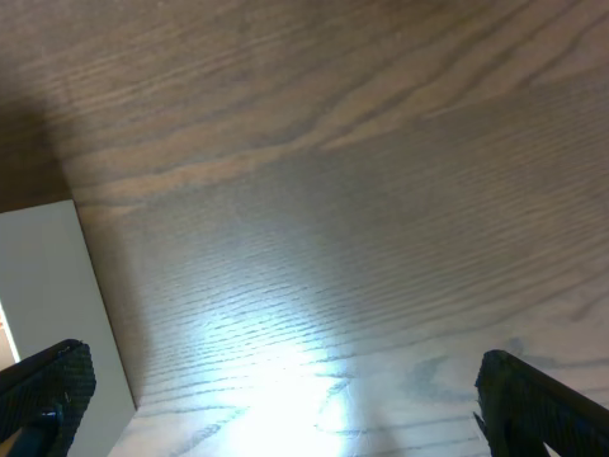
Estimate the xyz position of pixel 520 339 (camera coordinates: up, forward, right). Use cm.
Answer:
(-8.6, 32.8, 16.7)

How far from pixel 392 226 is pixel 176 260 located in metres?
0.17

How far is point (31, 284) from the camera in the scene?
0.25 meters

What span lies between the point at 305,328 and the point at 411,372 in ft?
0.30

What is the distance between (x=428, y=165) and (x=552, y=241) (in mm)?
110

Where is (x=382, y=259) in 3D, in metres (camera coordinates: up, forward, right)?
(-0.024, 0.317, 0.059)

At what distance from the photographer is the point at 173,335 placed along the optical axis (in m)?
0.33

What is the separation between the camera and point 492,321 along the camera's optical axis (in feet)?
1.07

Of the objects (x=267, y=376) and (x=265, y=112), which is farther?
(x=267, y=376)

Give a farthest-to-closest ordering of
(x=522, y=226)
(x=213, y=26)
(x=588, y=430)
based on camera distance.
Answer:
1. (x=522, y=226)
2. (x=213, y=26)
3. (x=588, y=430)

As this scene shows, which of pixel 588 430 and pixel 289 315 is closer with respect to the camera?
pixel 588 430

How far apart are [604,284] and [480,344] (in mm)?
101

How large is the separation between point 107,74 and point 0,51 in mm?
83

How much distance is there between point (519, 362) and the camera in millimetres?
85

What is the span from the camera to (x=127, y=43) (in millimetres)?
291

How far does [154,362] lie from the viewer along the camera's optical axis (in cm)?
33.3

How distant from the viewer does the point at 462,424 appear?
340 mm

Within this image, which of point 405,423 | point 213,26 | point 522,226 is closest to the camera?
point 213,26

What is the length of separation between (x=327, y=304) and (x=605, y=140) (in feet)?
0.76

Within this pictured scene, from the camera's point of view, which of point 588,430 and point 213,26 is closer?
point 588,430

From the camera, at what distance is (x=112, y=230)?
31.4 cm

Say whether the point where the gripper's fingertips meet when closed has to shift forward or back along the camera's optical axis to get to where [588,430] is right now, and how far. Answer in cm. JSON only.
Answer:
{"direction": "back", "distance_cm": 3.0}

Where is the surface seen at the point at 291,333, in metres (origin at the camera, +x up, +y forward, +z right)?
(-0.083, 0.328, -0.011)

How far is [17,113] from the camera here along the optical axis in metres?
0.30

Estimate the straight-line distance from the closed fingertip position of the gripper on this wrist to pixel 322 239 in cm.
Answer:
22.3

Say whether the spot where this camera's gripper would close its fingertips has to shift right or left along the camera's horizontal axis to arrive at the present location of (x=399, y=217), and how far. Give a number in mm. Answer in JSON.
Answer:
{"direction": "right", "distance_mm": 76}

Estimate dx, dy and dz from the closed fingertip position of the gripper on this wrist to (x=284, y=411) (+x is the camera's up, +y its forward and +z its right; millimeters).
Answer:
(-117, 245, -11)
